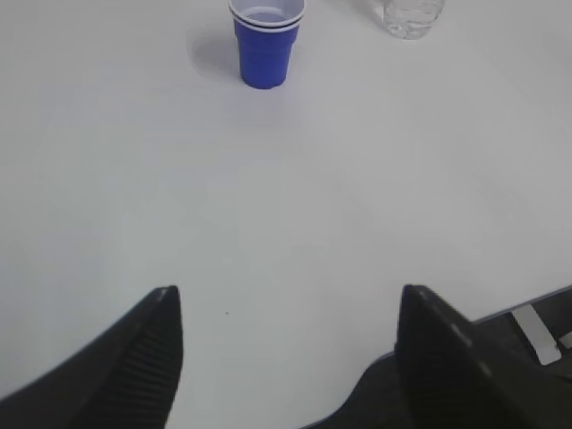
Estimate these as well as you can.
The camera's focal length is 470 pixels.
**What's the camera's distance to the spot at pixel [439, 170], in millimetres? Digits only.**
457

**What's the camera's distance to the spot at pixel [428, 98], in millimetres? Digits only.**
512

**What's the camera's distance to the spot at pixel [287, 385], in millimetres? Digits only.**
336

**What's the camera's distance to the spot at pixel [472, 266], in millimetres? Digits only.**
402

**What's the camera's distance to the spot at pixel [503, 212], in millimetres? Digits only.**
436

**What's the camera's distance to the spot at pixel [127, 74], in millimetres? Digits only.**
491

